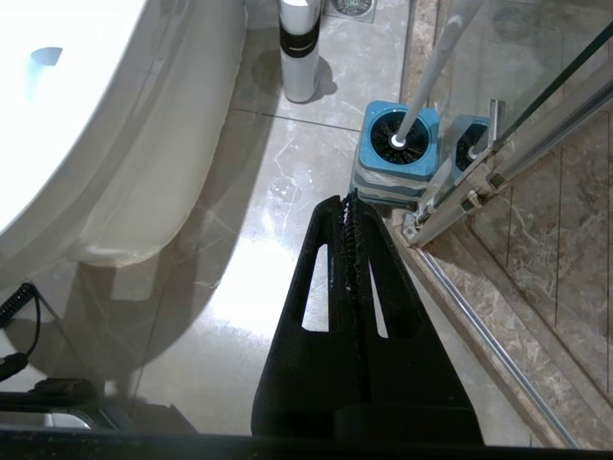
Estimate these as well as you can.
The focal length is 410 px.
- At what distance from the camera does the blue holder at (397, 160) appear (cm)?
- about 53.3 cm
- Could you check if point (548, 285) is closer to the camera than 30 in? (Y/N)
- Y
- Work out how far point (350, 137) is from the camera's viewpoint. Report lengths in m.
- about 0.715 m
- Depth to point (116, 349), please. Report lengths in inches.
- about 24.9 in
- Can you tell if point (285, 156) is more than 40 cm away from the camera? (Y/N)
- Y
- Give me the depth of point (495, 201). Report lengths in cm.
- about 65.3 cm
